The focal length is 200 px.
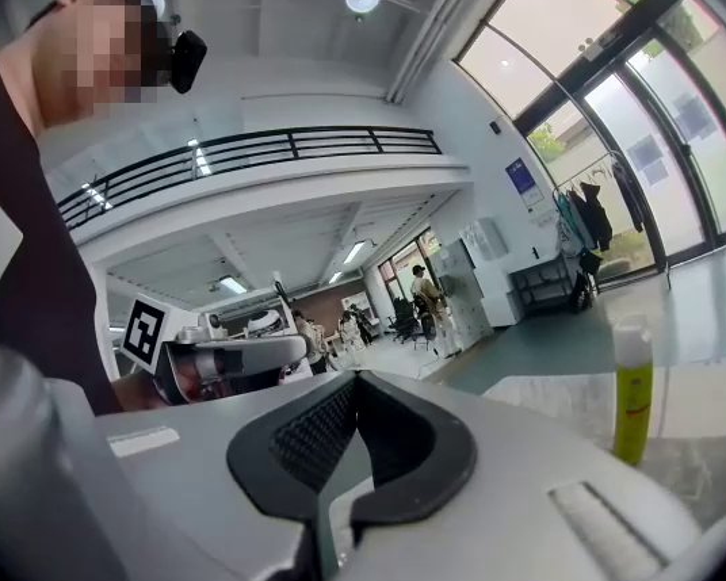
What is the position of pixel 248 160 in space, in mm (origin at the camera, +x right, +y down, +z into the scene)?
(-1491, -1663, 2112)

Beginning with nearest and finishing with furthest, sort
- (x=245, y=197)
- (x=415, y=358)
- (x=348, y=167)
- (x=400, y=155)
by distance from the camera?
(x=245, y=197)
(x=348, y=167)
(x=400, y=155)
(x=415, y=358)

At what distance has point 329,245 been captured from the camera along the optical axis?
4231 millimetres

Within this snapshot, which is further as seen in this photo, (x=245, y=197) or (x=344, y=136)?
(x=344, y=136)

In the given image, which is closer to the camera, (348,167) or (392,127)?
(348,167)

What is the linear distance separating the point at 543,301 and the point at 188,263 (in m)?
5.43

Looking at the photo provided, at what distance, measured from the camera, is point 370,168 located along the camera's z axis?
88.11 inches

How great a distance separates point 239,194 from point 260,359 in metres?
2.24

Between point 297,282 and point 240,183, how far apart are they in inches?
156.43

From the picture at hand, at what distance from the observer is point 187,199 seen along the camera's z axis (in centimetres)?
154.5

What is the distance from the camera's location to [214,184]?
63.73 inches

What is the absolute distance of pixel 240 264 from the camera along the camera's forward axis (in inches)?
123.64

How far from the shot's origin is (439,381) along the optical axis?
241.6cm

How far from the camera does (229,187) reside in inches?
66.00

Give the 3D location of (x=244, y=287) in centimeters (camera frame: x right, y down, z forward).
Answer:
(-247.8, -2.3, 390.5)

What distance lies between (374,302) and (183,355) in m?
5.83

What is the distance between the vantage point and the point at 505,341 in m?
2.40

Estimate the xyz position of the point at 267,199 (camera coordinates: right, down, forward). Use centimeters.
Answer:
(-98.0, -91.7, 183.8)

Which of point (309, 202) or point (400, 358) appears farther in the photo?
point (400, 358)

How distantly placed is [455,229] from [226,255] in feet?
13.10

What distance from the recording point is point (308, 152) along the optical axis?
7.685 feet

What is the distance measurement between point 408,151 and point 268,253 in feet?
10.15

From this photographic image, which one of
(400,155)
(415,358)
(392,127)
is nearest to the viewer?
(400,155)
